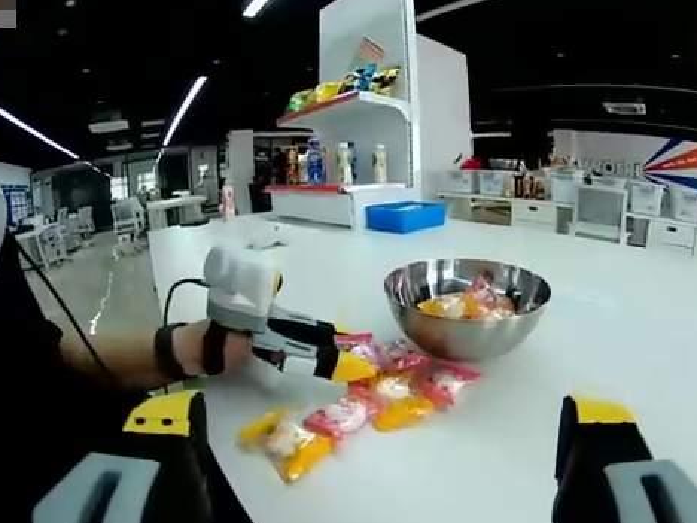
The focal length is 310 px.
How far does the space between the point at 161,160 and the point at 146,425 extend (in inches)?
295.23

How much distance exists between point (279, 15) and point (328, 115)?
2383mm

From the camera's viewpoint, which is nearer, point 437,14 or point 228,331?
point 228,331

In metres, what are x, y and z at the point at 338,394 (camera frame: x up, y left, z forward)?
(-0.139, 0.012, 0.310)

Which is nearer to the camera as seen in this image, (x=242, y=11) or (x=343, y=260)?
(x=343, y=260)

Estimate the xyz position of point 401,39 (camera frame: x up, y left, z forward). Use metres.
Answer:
(1.021, -0.223, 1.170)

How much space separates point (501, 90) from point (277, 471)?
6063 millimetres

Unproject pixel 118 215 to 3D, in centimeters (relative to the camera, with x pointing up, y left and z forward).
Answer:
(74.6, 406.1, 438.4)

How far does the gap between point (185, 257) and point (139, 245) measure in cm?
509.0

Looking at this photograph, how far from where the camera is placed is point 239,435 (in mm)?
248

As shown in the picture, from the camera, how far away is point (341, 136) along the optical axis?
151.5 centimetres

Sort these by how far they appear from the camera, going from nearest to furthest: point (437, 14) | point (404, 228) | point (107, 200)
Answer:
1. point (404, 228)
2. point (437, 14)
3. point (107, 200)

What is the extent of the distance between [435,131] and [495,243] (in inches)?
100.10

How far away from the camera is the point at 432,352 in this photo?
31.8 cm

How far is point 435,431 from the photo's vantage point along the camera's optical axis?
245mm

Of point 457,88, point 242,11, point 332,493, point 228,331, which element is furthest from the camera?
point 457,88

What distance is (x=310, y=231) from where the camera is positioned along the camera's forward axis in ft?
3.965

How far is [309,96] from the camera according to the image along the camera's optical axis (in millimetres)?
1402

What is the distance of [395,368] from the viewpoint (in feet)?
1.063

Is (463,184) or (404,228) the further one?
(463,184)

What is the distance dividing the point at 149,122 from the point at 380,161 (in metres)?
6.496

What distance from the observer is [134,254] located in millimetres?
4475

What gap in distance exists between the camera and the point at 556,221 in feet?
6.716
